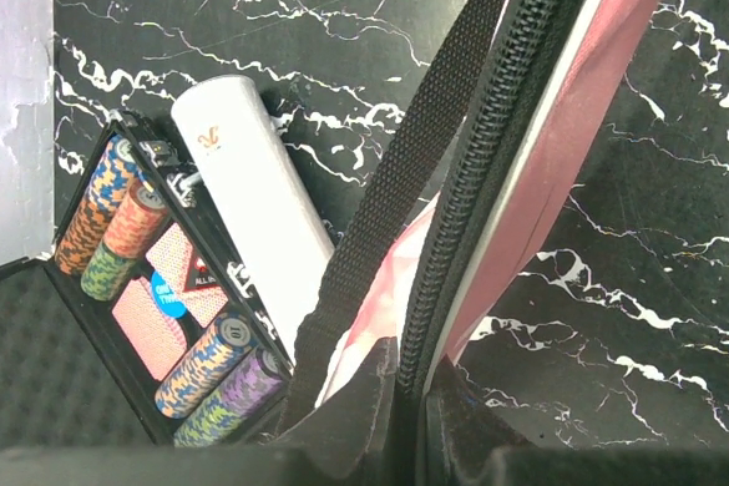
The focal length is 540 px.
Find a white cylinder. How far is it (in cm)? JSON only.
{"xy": [272, 222], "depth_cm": 37.7}
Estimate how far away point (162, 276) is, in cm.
49.9
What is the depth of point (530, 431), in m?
0.38
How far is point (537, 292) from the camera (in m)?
0.35
